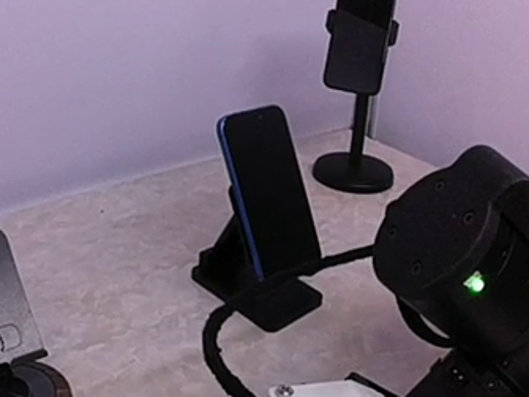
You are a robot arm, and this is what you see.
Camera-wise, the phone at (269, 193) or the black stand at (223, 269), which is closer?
It looks like the phone is nearer.

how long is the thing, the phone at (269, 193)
It's 0.134 m long.

